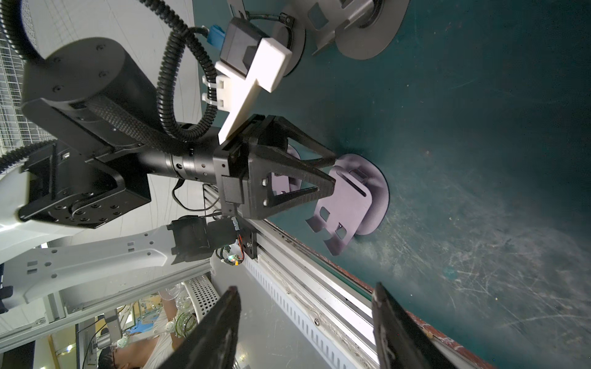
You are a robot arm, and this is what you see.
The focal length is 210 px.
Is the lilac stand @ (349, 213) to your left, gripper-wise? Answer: Nope
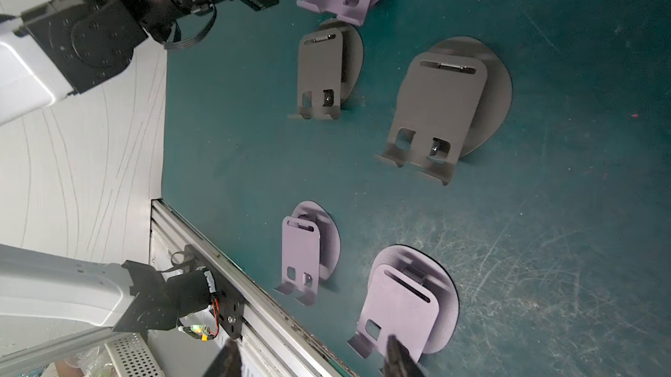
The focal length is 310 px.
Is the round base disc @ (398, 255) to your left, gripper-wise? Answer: Nope
